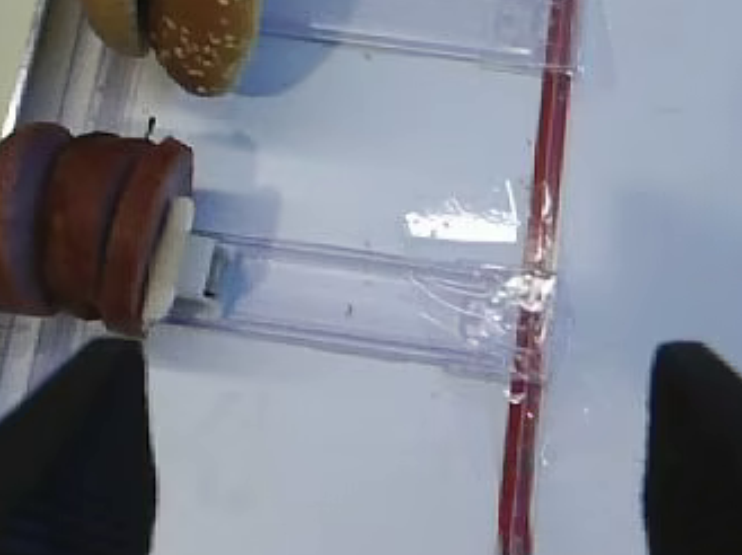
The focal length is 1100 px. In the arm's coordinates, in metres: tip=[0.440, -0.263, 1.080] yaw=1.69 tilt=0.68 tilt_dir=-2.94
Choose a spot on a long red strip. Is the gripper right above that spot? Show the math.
Long red strip: pixel (522, 427)
Where the gripper would land: (441, 450)
Error right in the image ≈ 0.028 m
Error up in the image ≈ 0.008 m
Image right, in the arm's axes = (cos(yaw), sin(yaw)) = (cos(1.69), sin(1.69)) = (-0.119, 0.993)
Image up, in the arm's axes = (-sin(yaw), cos(yaw)) = (-0.993, -0.119)
Move = error right · image right + error up · image up = 0.028 · (-0.119, 0.993) + 0.008 · (-0.993, -0.119) = (-0.011, 0.027) m
Target = tip + move = (0.440, -0.263) + (-0.011, 0.027) = (0.429, -0.236) m
Distance to move = √((-0.011)² + 0.027²) = 0.029 m
Lined up (within 0.02 m)? 0.029 ≥ 0.02, so no
